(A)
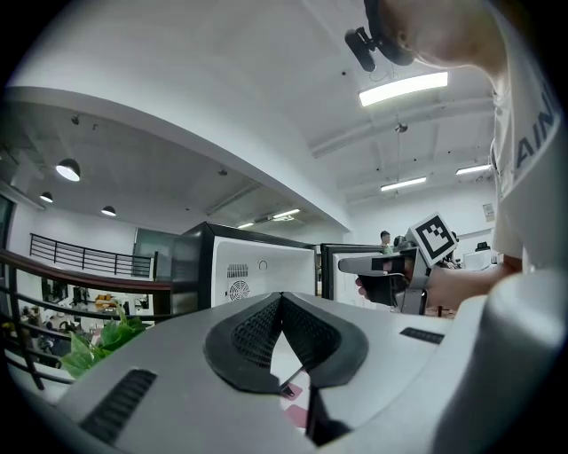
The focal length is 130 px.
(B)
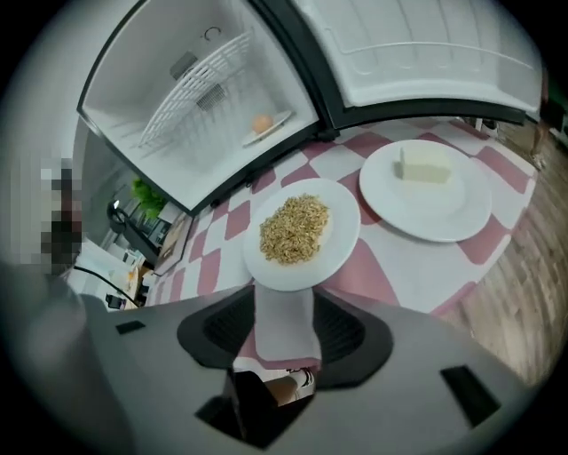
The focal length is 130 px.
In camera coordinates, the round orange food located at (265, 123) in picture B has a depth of 0.29m.
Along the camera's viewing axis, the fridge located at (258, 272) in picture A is 0.53m out.
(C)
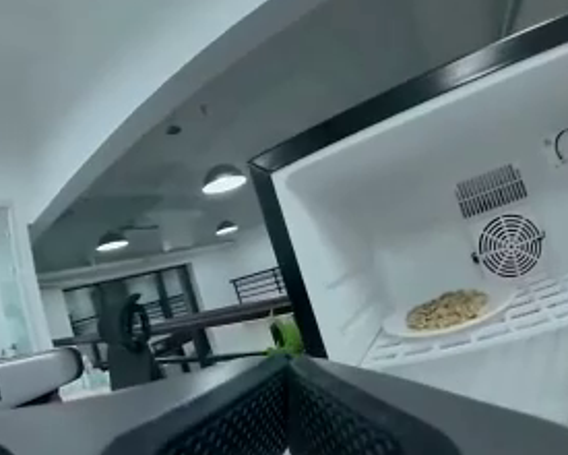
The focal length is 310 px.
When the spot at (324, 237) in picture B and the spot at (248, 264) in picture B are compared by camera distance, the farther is the spot at (248, 264) in picture B.
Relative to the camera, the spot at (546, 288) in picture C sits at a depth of 0.27m.
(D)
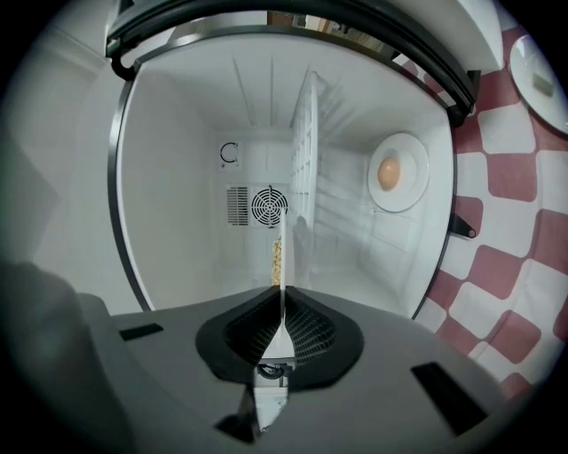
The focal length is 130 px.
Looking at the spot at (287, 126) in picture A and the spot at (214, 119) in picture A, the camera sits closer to the spot at (214, 119) in picture A.
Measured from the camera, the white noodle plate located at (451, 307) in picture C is 0.30m away.
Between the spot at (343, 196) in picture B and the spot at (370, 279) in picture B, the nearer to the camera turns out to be the spot at (370, 279) in picture B.
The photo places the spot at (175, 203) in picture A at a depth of 3.77m.
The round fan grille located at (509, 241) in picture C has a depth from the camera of 0.34m.
